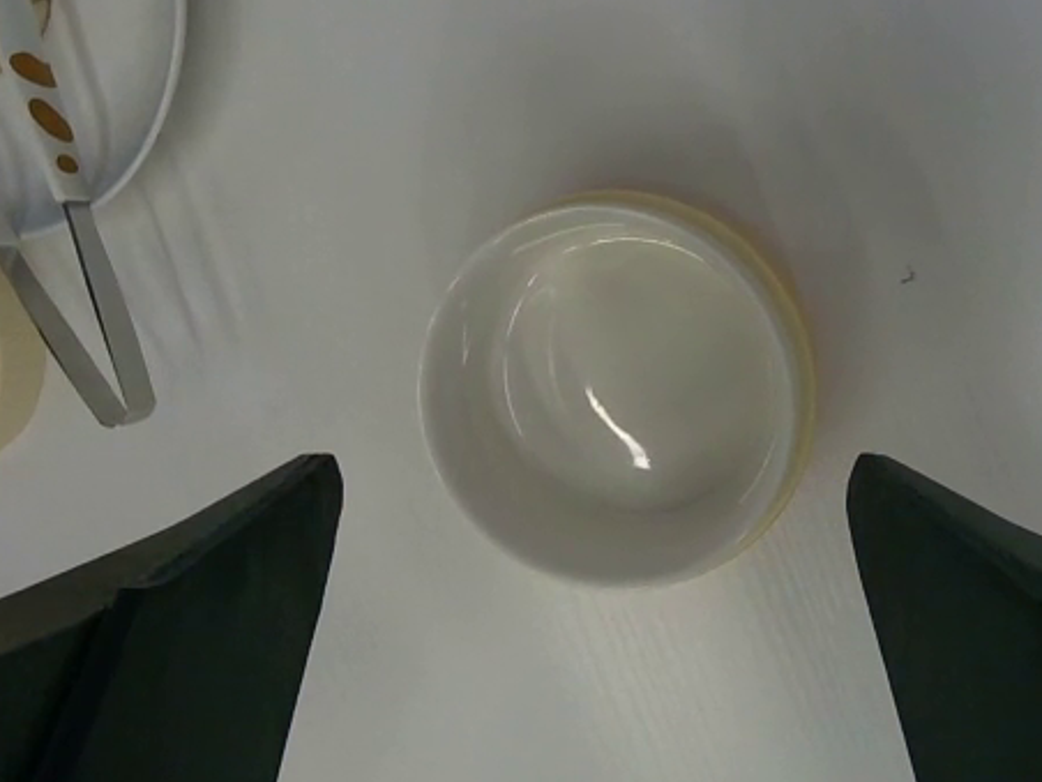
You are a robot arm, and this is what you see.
> Grasp planning: width of the white dish at 616,379, in cm? Format: JSON
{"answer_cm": 11.3}
> How far is the white dish at 616,379 from me, looking through this camera, in cm? Format: JSON
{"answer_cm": 30.4}
